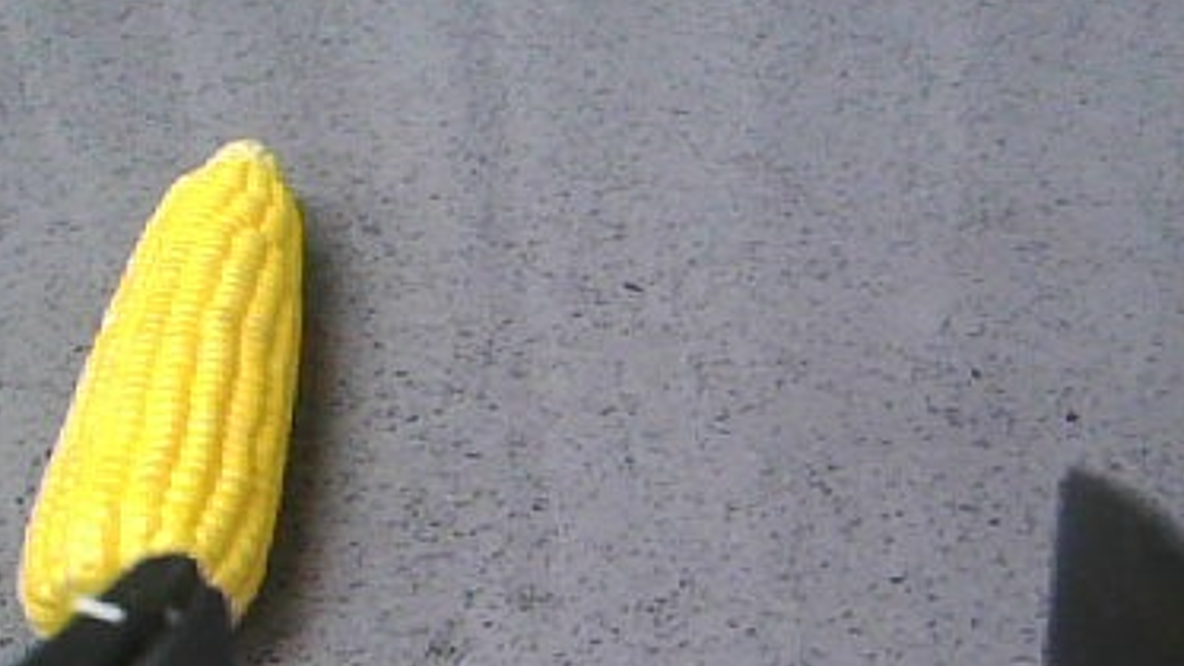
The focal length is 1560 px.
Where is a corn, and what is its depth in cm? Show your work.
Location: (166, 461)
Edge pixels: (82, 375), (291, 414)
Apparent size = sqrt((291 - 82)^2 + (414 - 375)^2) = 213 px
True size: about 4.9 cm
Depth = focal length * true size / apparent size = 1560 * 4.9 / 213 = 35.9 cm
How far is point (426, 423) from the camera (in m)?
0.41
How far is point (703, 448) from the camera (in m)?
0.39
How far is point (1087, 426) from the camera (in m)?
0.39
